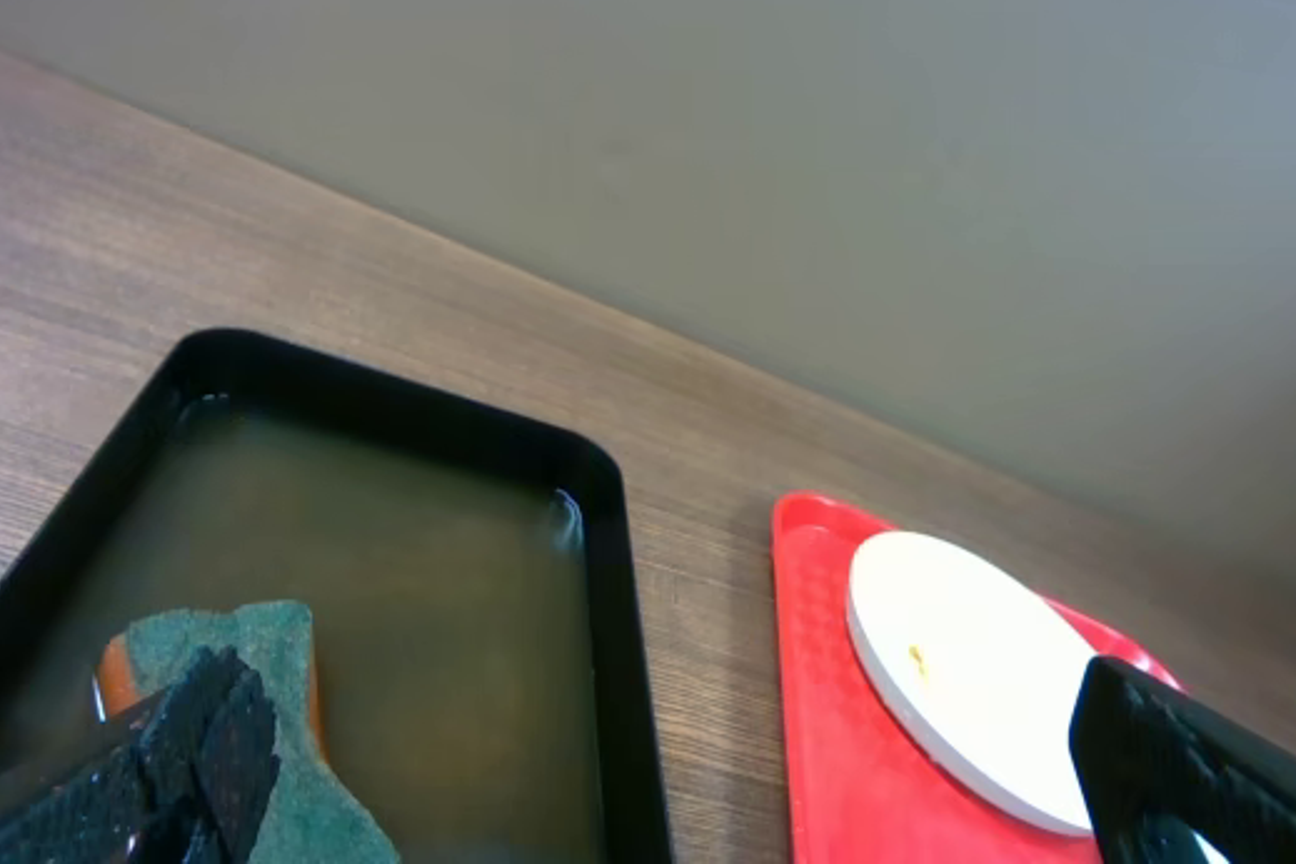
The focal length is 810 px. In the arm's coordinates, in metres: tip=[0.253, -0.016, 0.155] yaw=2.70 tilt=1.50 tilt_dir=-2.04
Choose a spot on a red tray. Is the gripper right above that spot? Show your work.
Red tray: at (832, 712)
Spot straight below the gripper: below the picture
Error right in the picture ≈ 0.162 m
Error up in the picture ≈ 0.178 m
Picture right, in the arm's axes = (cos(yaw), sin(yaw)) = (cos(2.70), sin(2.70)) = (-0.904, 0.427)
Picture up, in the arm's axes = (-sin(yaw), cos(yaw)) = (-0.427, -0.904)
Move = error right × picture right + error up × picture up = 0.162 × (-0.904, 0.427) + 0.178 × (-0.427, -0.904) = (-0.222, -0.092) m
Target = tip + move = (0.253, -0.016) + (-0.222, -0.092) = (0.031, -0.108) m
Length of the move = √((-0.222)² + (-0.092)²) = 0.240 m
Lined up (within 0.02 m)? 0.240 ≥ 0.02, so no
